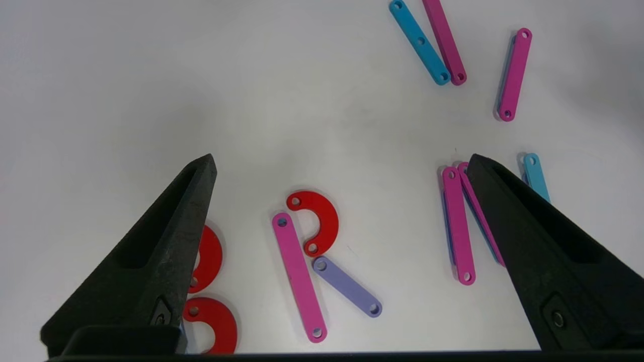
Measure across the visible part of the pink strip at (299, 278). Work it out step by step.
Real size ≈ 13.2 cm
Edge pixels: (279, 213), (319, 341)
Size in pixels = √((319 − 279)² + (341 − 213)²) = 134 px
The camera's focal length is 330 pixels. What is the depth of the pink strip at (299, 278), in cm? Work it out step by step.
Distance = focal length × real size / size in pixels = 330 × 13.2 / 134 = 32.5 cm
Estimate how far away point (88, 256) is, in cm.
29.8
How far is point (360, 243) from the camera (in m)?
0.346
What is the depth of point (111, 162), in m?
0.315
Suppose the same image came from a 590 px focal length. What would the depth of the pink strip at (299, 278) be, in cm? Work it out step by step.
Distance = focal length × real size / size in pixels = 590 × 13.2 / 134 = 58.1 cm
